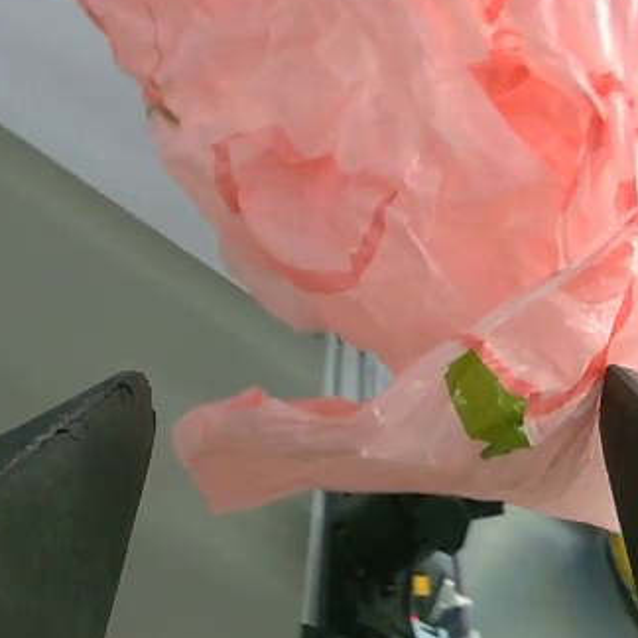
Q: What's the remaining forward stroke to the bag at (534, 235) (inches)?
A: 0.8 in
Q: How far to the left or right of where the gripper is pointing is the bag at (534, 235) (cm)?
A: right 3.1 cm
